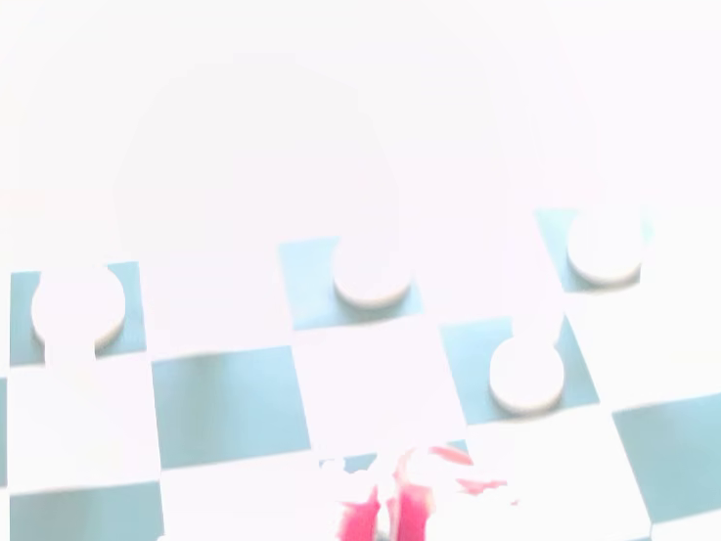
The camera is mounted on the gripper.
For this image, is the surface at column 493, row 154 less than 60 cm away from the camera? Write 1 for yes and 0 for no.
1
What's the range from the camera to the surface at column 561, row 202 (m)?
roughly 0.335 m
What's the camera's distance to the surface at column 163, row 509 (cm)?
roughly 26.6 cm
